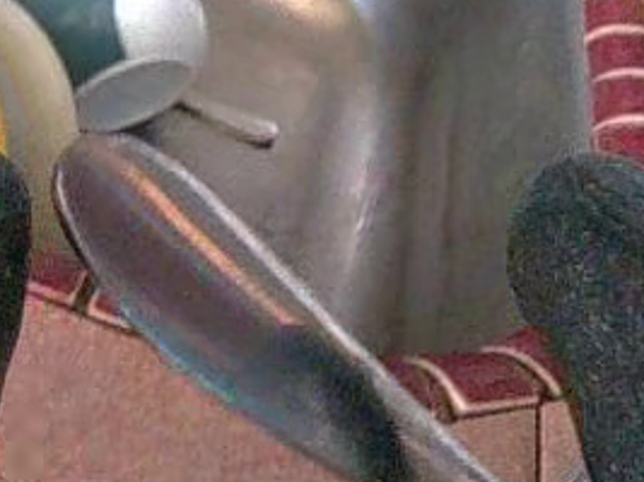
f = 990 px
Q: I want to know how far point (276,181) is from the camera.
[A] 40.8 centimetres
[B] 11.3 centimetres
[C] 6.0 centimetres
[D] 21.5 centimetres
A: [A] 40.8 centimetres
Q: Give me the range from the camera to point (68,133).
[A] 28.4 centimetres
[B] 58.7 centimetres
[C] 40.8 centimetres
A: [A] 28.4 centimetres
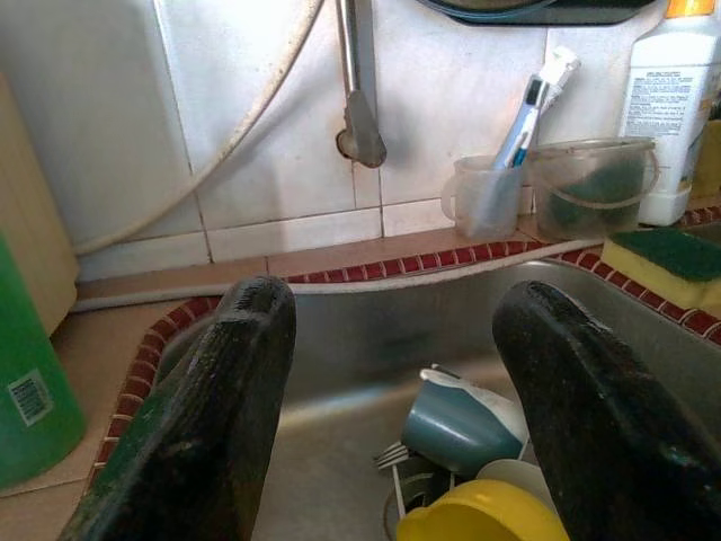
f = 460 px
Q: I want to know how far point (512,32) is from the camera.
[A] 28.2 centimetres
[B] 125.3 centimetres
[C] 76.2 centimetres
[D] 46.3 centimetres
A: [D] 46.3 centimetres
Q: Give me the range from the camera to point (620,407).
[A] 13.2 centimetres
[B] 1.4 centimetres
[C] 6.3 centimetres
[D] 3.0 centimetres
A: [C] 6.3 centimetres
